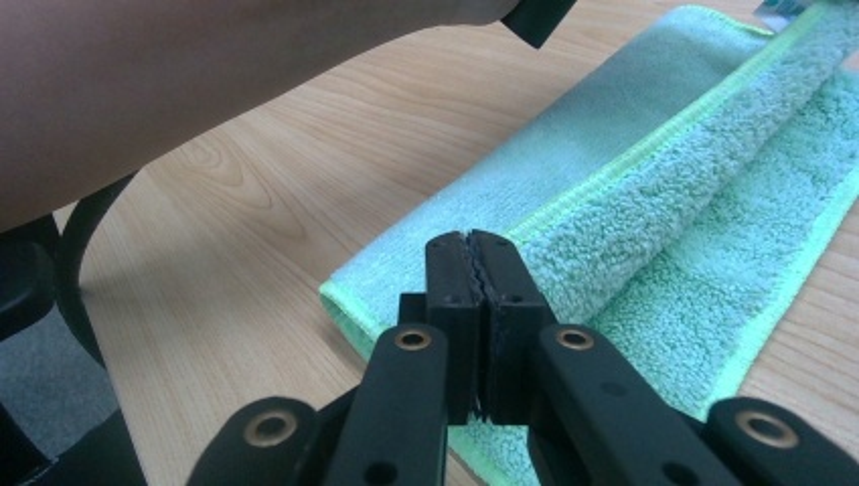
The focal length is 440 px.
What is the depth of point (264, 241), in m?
0.22
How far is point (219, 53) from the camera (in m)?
0.14
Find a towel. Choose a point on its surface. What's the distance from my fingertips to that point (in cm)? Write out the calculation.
Where the fingertips would meet: at (463, 276), depth ≈ 11.2 cm
Towel: at (669, 191), depth ≈ 14.4 cm
Forward = object depth − fingertip depth = 14.4 − 11.2 = 3.2 cm
Right of the fingertips ≈ 7.0 cm
Down from the fingertips ≈ -2.6 cm
Total distance = √(forward² + right² + down²) = √(3.2² + 7.0² + (-2.6)²) = 8.1 cm
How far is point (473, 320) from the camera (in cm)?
7.8
